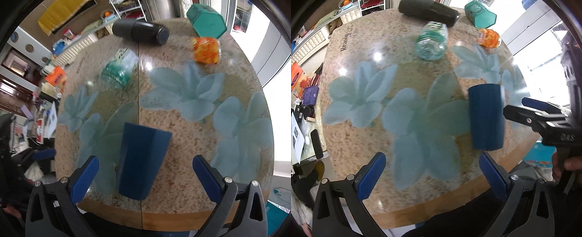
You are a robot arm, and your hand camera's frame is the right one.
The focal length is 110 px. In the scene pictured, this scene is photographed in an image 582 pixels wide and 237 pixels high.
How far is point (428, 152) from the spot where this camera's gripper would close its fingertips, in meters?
0.077

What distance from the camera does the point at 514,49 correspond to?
0.499m

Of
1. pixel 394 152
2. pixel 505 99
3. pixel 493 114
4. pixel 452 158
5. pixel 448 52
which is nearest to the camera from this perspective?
pixel 493 114

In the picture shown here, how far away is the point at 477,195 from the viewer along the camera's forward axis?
0.213m

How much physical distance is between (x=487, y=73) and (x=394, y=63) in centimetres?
23.9

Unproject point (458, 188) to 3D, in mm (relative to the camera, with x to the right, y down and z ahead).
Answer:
(52, 146, 206)

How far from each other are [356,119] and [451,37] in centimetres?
31.9

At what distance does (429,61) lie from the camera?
0.226 meters

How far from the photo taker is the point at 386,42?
21.0 cm

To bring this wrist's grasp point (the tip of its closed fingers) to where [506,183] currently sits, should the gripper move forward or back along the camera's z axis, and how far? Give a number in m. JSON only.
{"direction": "back", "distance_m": 0.073}

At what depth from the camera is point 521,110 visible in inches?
3.94

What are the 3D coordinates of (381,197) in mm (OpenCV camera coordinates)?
(-108, 156, 170)

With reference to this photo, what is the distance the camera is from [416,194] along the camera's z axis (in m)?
0.187

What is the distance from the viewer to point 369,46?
0.199 meters

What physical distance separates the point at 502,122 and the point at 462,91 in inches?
4.30

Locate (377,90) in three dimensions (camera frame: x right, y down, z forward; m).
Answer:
(-0.112, -0.060, 0.195)

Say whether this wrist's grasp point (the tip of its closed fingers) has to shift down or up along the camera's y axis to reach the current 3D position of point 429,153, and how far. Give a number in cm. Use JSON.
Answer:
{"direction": "down", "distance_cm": 2.5}

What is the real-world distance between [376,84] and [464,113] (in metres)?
0.192

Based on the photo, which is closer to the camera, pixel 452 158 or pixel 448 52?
pixel 452 158

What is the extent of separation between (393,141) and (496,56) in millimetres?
394

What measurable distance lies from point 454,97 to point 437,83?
0.150 ft

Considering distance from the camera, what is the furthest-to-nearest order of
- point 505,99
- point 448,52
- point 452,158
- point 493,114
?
point 505,99 > point 448,52 > point 452,158 > point 493,114

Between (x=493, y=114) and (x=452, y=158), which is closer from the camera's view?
(x=493, y=114)

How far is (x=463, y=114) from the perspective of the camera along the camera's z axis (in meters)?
0.227

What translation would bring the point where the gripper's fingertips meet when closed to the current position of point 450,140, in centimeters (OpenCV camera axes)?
(3.2, 0.2, 8.4)

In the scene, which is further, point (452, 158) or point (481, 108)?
point (452, 158)

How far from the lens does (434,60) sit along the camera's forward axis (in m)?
0.230
